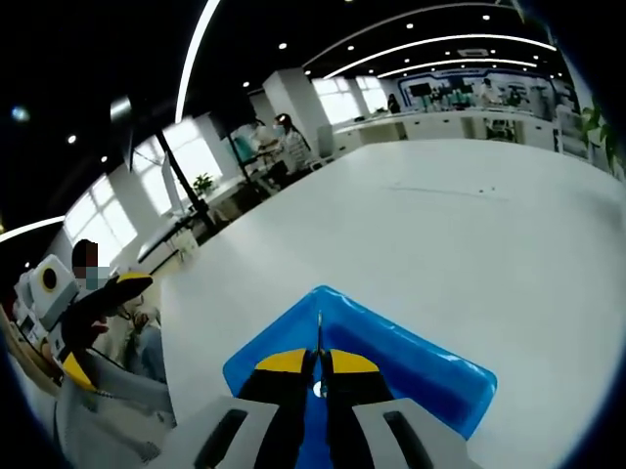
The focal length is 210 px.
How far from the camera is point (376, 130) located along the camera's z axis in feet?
8.987

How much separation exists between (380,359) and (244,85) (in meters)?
4.704

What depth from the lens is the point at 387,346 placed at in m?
0.141

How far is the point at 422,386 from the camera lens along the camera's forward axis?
11.7 cm

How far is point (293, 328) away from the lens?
0.178m

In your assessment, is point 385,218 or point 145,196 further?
point 145,196

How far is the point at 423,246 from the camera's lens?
25.1 centimetres

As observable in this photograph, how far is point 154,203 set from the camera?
288.6 centimetres

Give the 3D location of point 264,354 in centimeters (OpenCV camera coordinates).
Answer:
(-4.6, 9.2, 16.4)

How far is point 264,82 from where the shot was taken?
3050mm

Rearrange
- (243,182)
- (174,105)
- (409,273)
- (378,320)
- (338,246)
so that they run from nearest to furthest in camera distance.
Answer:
(378,320) → (409,273) → (338,246) → (243,182) → (174,105)

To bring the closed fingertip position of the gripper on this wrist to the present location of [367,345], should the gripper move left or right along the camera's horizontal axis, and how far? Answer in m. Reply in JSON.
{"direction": "right", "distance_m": 0.042}

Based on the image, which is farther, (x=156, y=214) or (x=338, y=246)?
(x=156, y=214)

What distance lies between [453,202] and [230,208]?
2.608m

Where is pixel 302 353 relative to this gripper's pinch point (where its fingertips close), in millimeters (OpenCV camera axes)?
(-11, -11, -32)

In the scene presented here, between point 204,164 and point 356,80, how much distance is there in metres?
4.924

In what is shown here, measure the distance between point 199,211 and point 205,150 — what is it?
3.544 metres

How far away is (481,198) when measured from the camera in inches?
10.89

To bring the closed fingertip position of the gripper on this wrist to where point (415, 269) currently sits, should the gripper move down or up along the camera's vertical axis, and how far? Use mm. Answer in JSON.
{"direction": "up", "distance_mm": 40}

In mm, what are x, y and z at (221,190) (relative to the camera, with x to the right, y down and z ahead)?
(-1146, -747, 2247)

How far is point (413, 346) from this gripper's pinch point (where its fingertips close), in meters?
0.060

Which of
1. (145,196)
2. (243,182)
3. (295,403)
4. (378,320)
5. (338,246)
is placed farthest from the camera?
(145,196)

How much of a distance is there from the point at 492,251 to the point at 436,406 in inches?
7.73

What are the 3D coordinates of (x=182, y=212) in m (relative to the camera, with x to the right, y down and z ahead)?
(-0.472, -0.138, 0.613)

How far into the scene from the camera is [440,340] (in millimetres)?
147

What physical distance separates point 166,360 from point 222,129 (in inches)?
70.92

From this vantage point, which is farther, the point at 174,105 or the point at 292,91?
the point at 292,91
